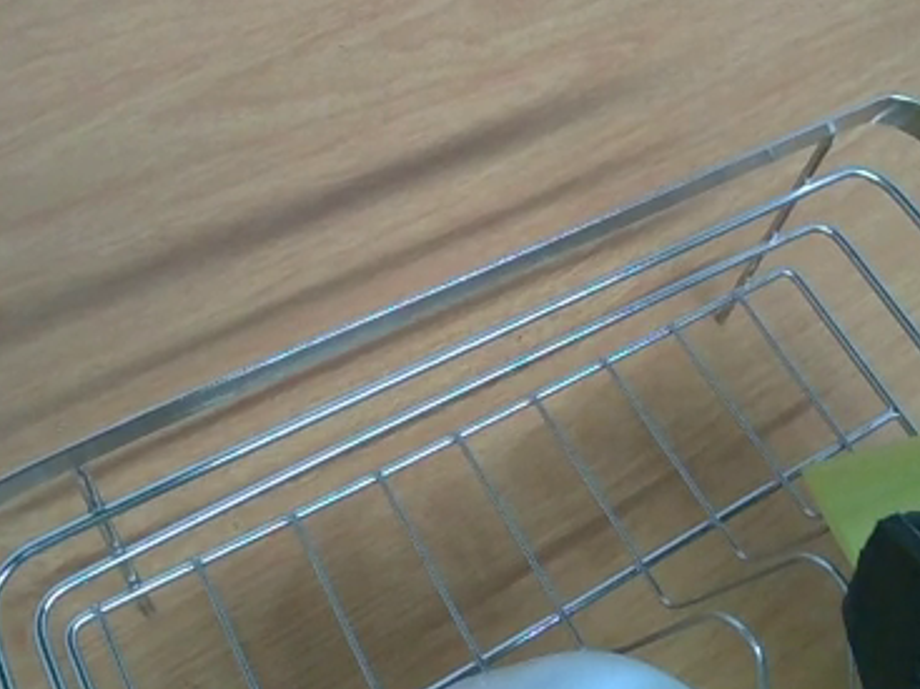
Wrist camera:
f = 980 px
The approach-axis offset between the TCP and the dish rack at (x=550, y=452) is 20.5cm.
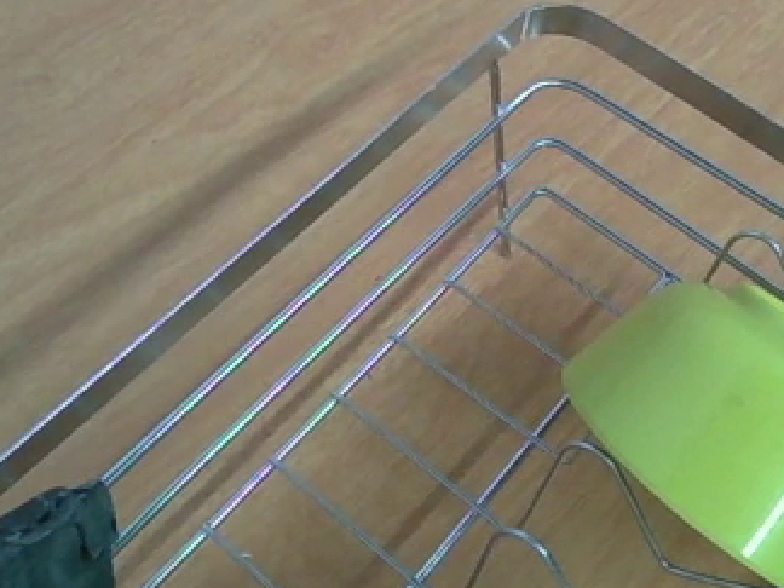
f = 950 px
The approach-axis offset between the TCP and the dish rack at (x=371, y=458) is 19.6cm.
